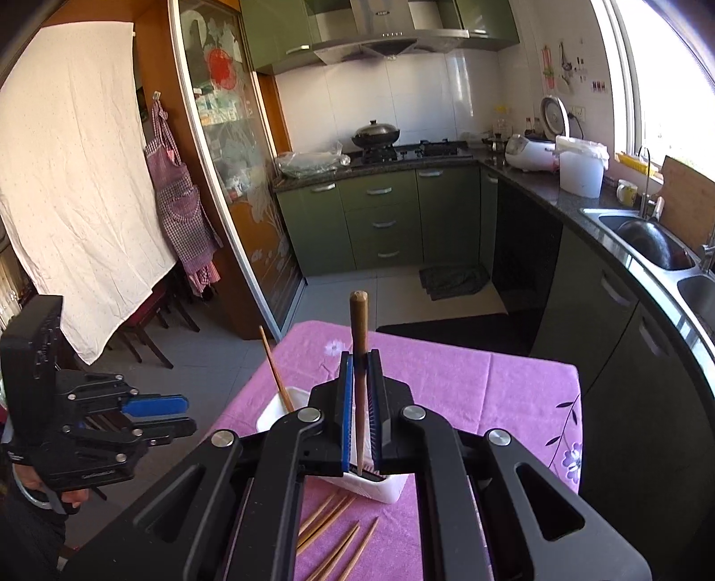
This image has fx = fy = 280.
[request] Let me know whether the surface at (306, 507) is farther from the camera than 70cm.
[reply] nope
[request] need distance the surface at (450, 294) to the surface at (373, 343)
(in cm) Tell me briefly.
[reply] Straight-line distance, the surface at (450, 294) to the surface at (373, 343): 130.8cm.
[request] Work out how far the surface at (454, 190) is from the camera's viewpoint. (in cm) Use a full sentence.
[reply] The z-distance from the camera to the surface at (454, 190) is 151.4cm.
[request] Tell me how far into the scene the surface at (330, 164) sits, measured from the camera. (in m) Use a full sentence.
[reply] The z-distance from the camera to the surface at (330, 164) is 1.598m.
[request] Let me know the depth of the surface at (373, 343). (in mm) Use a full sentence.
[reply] Measured from the camera, the surface at (373, 343) is 523mm away.
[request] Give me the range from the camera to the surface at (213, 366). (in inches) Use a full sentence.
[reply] The surface at (213, 366) has a depth from the camera of 60.9in.
